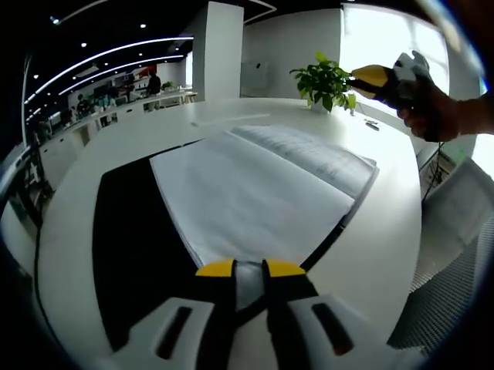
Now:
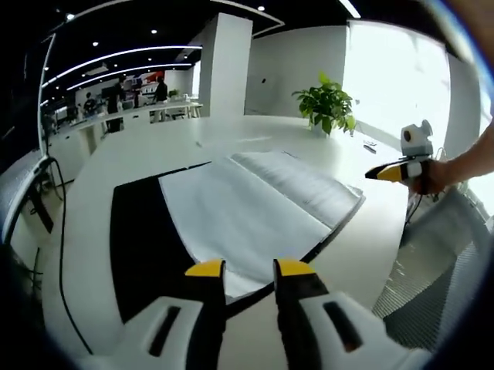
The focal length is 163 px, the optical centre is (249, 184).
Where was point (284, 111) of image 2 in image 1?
[280, 95]
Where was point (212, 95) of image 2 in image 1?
[206, 83]
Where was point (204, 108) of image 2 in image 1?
[198, 96]
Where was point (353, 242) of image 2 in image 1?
[377, 216]
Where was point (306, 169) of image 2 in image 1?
[312, 140]
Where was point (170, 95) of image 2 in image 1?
[163, 87]
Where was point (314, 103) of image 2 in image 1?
[313, 81]
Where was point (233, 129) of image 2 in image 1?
[230, 109]
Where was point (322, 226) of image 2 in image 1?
[343, 195]
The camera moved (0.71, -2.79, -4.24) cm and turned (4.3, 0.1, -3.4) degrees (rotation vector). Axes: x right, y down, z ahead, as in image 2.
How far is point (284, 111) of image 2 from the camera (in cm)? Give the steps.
Match in image 1: (280, 95)
Lens distortion: too large to triangulate
Estimated depth ≈ 296.4 cm
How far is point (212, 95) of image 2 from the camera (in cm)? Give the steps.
Match in image 1: (206, 83)
Lens distortion: too large to triangulate
Estimated depth ≈ 245.3 cm
